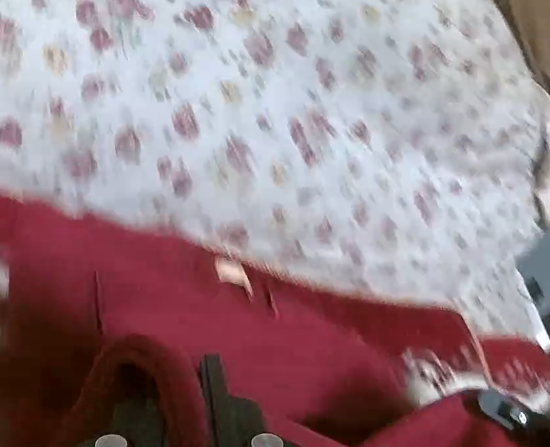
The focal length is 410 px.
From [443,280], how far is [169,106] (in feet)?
1.770

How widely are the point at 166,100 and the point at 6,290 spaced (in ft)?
0.736

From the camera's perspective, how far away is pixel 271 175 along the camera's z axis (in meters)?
0.441

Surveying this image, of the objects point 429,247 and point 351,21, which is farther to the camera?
point 429,247

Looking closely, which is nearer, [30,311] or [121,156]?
[30,311]

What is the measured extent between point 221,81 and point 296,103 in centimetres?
9.5

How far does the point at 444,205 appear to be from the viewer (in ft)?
2.123

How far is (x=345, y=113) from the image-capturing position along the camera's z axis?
0.494 m

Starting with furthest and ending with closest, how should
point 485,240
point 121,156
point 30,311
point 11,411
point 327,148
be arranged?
point 485,240
point 327,148
point 121,156
point 30,311
point 11,411

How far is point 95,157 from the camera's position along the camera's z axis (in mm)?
344

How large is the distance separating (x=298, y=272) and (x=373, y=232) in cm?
12.4

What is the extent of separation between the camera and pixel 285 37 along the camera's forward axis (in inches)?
16.19

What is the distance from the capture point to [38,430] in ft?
0.568

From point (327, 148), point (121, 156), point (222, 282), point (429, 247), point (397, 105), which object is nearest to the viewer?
point (121, 156)

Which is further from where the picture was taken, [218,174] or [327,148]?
[327,148]

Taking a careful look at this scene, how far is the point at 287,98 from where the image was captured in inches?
17.13

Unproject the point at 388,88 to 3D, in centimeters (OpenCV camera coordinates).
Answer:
(15.7, -18.0, 51.3)

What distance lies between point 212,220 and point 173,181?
63mm

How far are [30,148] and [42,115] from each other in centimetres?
3.3

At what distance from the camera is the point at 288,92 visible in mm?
434

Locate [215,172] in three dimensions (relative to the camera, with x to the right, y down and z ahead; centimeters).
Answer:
(-5.9, -5.2, 40.8)

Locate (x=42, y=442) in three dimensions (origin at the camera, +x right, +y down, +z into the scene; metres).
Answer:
(-0.122, 0.118, 0.170)

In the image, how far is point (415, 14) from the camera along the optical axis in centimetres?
47.0
